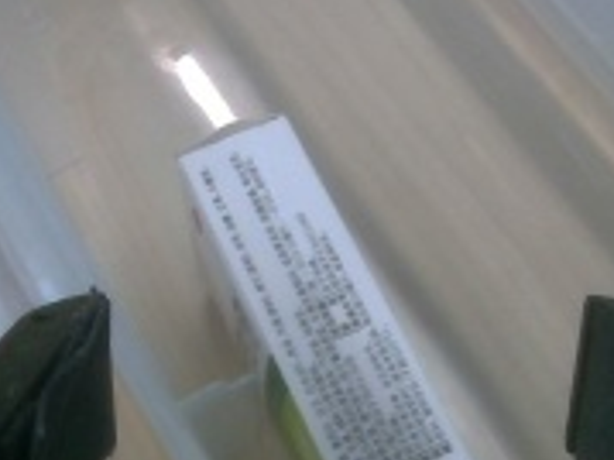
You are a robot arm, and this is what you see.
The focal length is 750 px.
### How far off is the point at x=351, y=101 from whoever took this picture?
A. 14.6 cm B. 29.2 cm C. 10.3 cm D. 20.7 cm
B

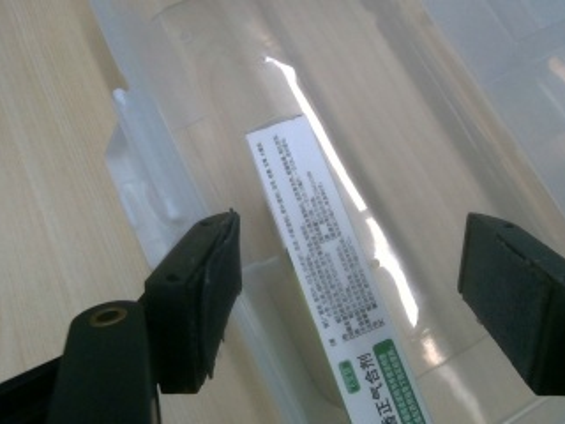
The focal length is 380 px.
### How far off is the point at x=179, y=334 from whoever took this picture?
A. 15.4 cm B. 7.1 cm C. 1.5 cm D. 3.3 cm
B

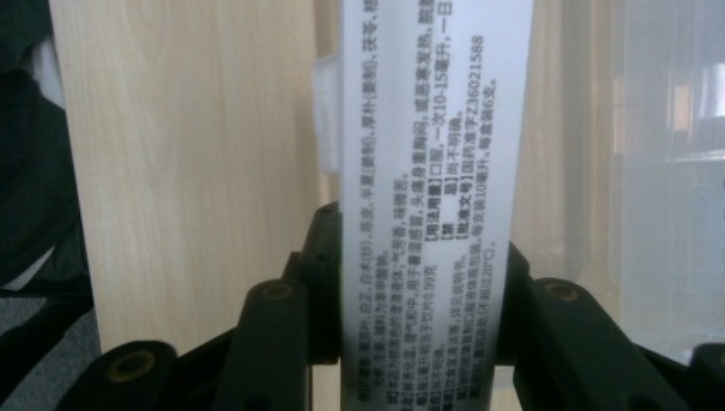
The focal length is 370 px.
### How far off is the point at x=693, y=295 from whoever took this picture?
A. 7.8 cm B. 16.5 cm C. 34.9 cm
C

